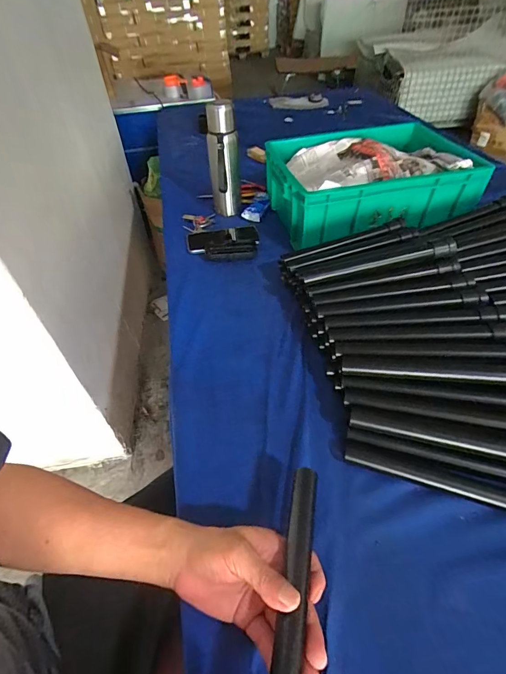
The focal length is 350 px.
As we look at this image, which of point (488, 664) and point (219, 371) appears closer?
point (488, 664)

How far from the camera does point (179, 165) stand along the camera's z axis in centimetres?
115.5

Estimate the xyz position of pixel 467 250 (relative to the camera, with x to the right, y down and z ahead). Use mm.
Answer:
(356, -144, 592)

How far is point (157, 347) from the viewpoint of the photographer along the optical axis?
145.6cm

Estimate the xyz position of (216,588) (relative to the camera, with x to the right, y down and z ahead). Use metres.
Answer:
(-0.034, 0.229, 0.327)

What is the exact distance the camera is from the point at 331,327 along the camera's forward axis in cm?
52.6

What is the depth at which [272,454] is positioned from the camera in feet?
1.487

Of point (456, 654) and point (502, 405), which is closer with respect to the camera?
point (456, 654)

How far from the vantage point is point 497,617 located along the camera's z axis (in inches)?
13.43

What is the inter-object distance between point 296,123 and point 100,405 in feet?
4.243

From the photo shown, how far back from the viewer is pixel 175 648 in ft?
1.389

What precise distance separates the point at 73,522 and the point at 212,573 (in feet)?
0.474

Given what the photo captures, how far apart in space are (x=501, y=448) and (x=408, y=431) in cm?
9.6

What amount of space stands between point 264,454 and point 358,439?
4.68 inches

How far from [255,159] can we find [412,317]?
835mm

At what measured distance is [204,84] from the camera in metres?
1.581

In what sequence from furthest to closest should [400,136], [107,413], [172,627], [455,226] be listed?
1. [107,413]
2. [400,136]
3. [455,226]
4. [172,627]

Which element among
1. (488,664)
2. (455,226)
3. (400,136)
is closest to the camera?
(488,664)

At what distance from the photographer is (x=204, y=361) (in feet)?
1.844

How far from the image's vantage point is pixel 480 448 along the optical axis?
41.1cm

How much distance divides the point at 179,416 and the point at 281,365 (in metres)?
0.171

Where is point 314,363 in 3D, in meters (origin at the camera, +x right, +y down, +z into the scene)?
(0.094, 0.040, 0.545)

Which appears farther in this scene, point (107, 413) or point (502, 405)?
point (107, 413)
